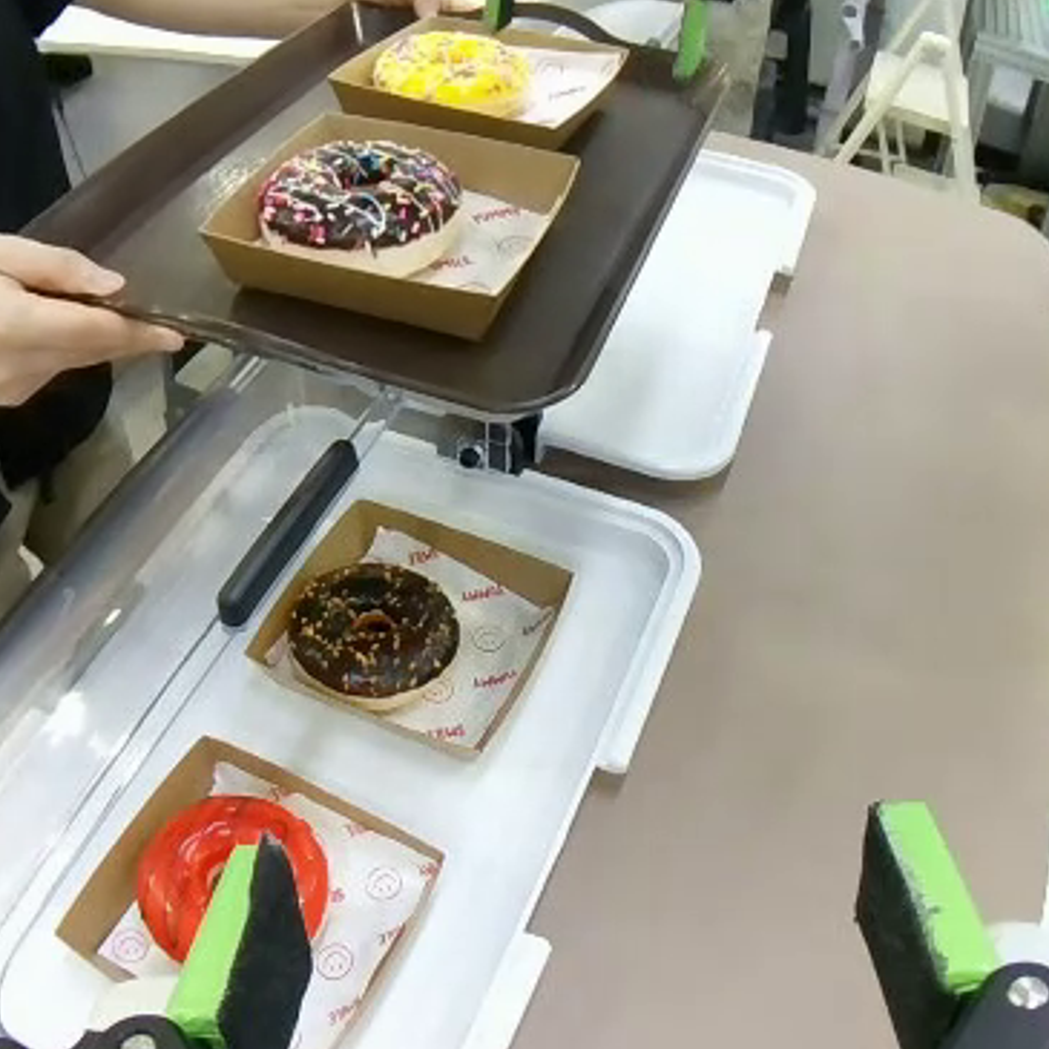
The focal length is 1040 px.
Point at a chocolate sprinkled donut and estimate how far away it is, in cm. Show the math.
Pixel: (377, 636)
Opposite edges: (304, 592), (444, 672)
Apparent size = √((444 − 304)² + (672 − 592)²) = 161 px
Physical size ≈ 9.2 cm
Distance from the camera = focal length × physical size ÷ apparent size = 1040 × 9.2 ÷ 161 = 59.4 cm
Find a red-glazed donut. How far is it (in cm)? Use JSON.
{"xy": [179, 869], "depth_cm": 46.2}
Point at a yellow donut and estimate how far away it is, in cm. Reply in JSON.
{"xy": [441, 64], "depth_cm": 55.9}
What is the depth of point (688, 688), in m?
0.58
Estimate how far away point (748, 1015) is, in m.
0.46
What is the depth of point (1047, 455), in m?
0.73
